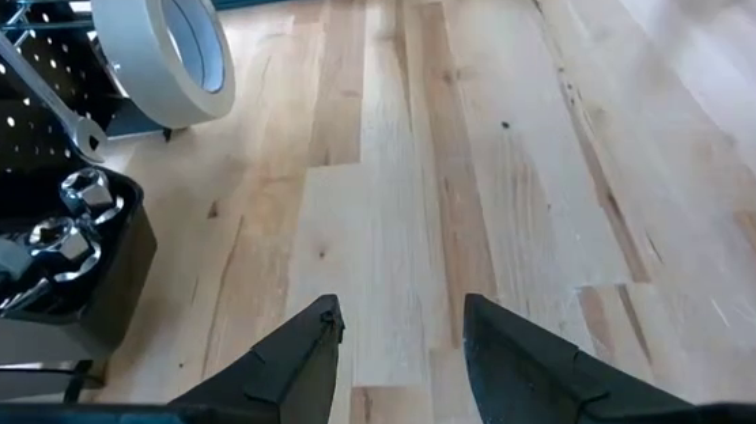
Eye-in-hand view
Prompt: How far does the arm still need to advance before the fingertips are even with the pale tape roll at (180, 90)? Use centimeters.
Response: 21.4

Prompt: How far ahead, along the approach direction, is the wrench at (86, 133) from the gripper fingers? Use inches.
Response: 7.6

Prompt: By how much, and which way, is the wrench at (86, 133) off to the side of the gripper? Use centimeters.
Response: 19.3 to the left

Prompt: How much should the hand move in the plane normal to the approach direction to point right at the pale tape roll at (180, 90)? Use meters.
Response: 0.136 to the left / 0.049 up

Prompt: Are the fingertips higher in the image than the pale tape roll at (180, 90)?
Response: no

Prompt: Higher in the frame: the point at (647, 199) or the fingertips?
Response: the point at (647, 199)

